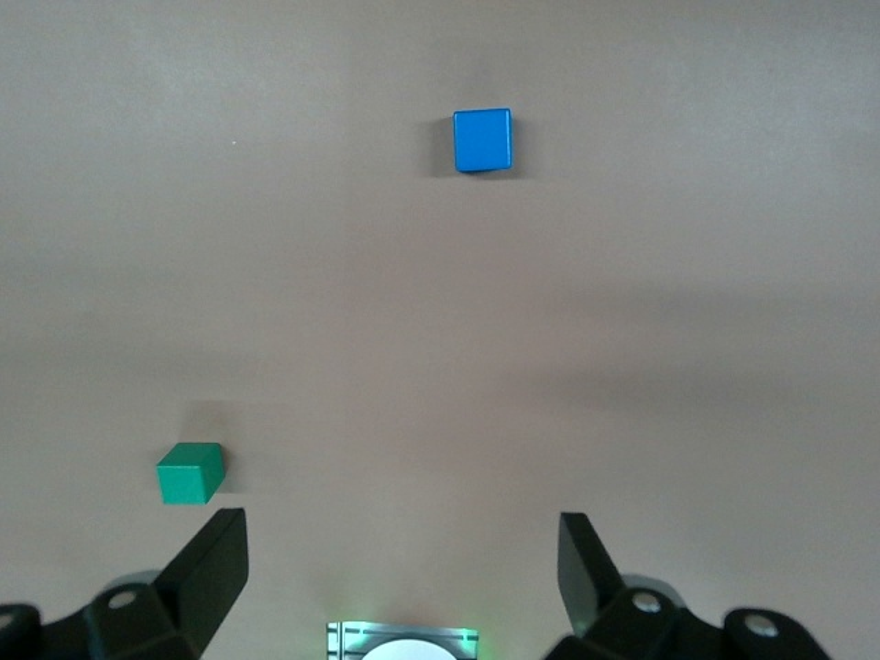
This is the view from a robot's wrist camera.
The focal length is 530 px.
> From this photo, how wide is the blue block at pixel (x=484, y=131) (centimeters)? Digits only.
5.0
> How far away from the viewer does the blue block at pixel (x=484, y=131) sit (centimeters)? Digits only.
45.7
